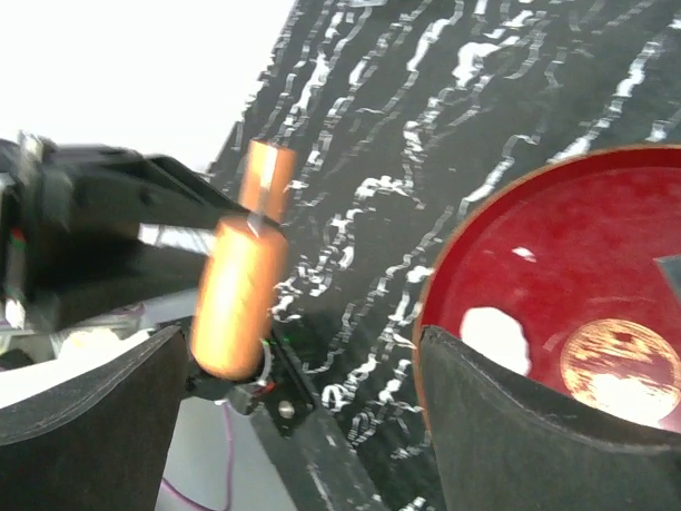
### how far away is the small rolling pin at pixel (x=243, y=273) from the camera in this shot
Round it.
The camera is 19 cm from the small rolling pin at pixel (x=243, y=273).

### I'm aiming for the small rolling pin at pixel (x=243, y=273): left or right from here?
I'd say left.

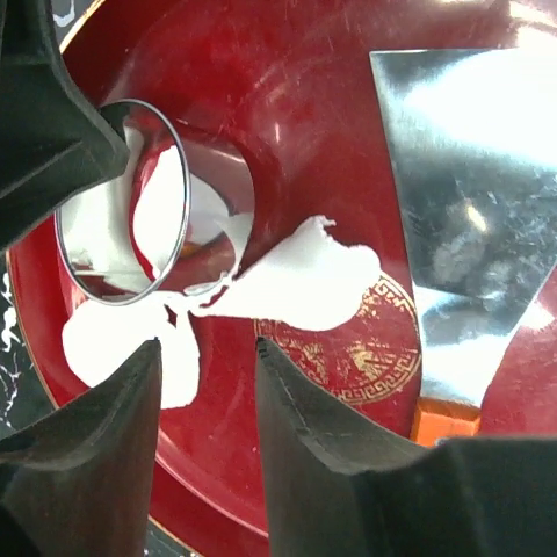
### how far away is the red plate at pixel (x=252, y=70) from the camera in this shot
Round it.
The camera is 18 cm from the red plate.

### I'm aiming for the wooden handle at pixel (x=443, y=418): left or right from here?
I'd say right.

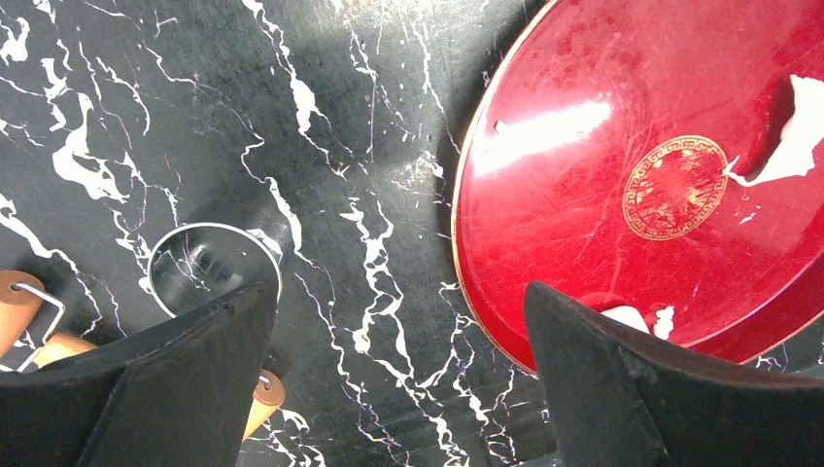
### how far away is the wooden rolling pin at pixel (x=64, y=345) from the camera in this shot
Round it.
The camera is 25 cm from the wooden rolling pin at pixel (x=64, y=345).

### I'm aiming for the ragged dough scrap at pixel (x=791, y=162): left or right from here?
I'd say right.

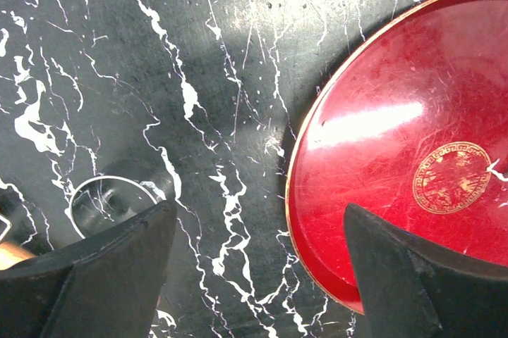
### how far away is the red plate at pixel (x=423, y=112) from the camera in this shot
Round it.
The camera is 24 cm from the red plate.

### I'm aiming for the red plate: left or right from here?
I'd say right.

